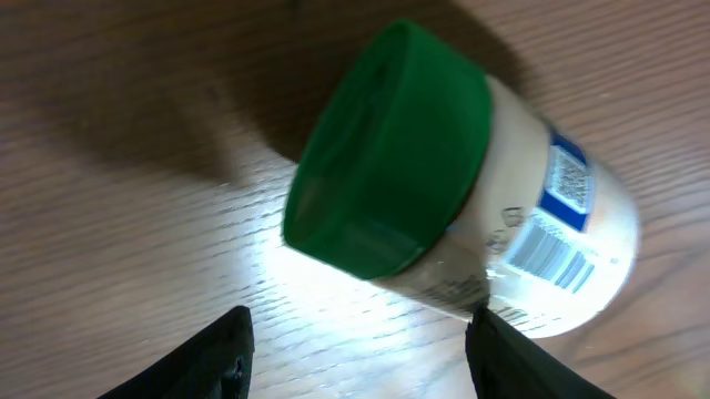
Query: what's the in-plane offset to the jar at (452, 203) from the tool tip's line
Result: Just 22 millimeters right and 36 millimeters up.
Query: what's the in-plane offset to the green ribbed lid at (393, 160) from the tool tip's line
Result: Just 8 millimeters right and 46 millimeters up.
Query: Compute the depth of the green ribbed lid at (393, 160) in camera coordinates.
Result: Its depth is about 77 millimeters.
